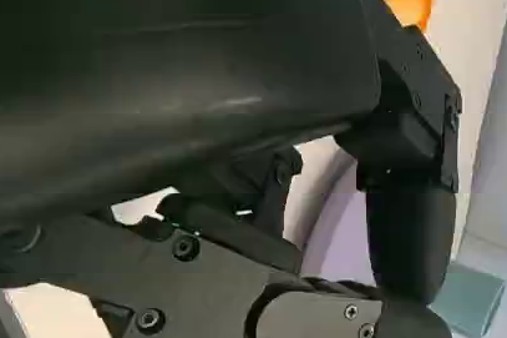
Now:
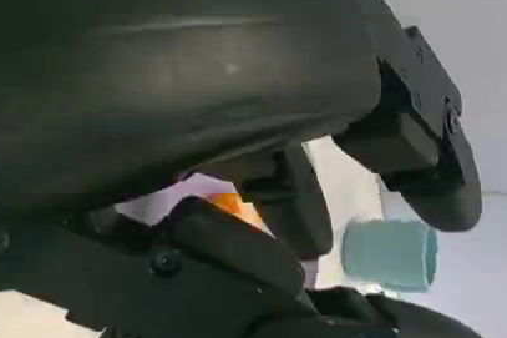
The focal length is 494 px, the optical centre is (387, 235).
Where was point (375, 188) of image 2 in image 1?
[461, 233]
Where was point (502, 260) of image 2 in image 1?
out of view
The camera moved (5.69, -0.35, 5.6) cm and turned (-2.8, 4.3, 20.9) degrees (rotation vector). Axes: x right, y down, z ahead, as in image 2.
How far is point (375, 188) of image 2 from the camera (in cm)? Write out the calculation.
Match in image 1: (461, 233)
Lens distortion: small
Corrected for the turn = (461, 233) rotated by (2.8, -4.3, -20.9) degrees = (415, 190)
Disparity in x = 415 - 375 = 40 px
Pixels from centre = 415 - 387 = 28 px
Depth = (focal length * move right - pixels from centre * move ahead) / disparity = (494 * 5.69 - 28 * 5.6) / 40 = (2810.86 - 156.8) / 40 = 2654.06 / 40 = 66.4 cm
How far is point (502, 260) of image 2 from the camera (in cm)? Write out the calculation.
Match in image 1: out of view, so can't triangulate
Depth ≈ 65.0 cm
